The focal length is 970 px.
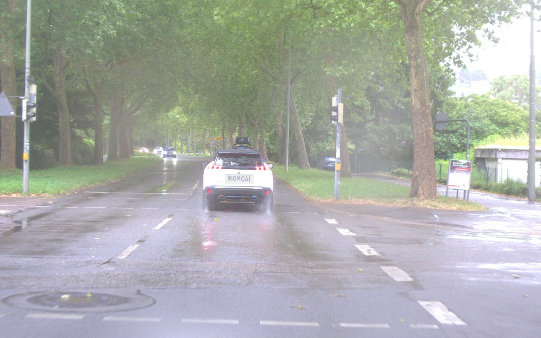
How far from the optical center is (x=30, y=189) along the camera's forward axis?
2885 centimetres

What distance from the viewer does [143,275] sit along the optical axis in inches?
456

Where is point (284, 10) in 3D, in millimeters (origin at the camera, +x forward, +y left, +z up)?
(41158, -664, 6562)

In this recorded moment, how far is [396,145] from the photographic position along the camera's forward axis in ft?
230

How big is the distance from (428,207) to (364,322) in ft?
59.1

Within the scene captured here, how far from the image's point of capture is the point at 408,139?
230ft

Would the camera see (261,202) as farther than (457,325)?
Yes

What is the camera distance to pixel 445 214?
2491 centimetres

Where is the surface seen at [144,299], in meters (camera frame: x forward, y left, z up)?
(9.72, 1.25, -1.34)

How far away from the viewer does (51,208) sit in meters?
23.0

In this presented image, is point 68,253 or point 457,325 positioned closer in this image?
point 457,325

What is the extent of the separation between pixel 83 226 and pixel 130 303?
8999 millimetres

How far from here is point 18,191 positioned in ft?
94.1

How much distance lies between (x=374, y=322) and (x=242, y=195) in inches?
561

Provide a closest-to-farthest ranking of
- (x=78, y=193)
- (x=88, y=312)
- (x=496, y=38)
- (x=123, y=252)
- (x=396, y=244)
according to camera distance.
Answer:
(x=88, y=312) → (x=123, y=252) → (x=396, y=244) → (x=78, y=193) → (x=496, y=38)

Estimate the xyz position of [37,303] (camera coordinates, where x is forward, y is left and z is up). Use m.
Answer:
(9.69, 2.32, -1.38)

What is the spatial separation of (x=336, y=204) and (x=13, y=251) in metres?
14.9

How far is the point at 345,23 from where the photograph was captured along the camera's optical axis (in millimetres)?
38195

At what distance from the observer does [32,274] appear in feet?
37.8

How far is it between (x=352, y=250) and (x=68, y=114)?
171 feet

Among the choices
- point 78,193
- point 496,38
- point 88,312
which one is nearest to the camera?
point 88,312

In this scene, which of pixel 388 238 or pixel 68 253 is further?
pixel 388 238

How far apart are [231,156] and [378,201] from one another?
21.0 ft
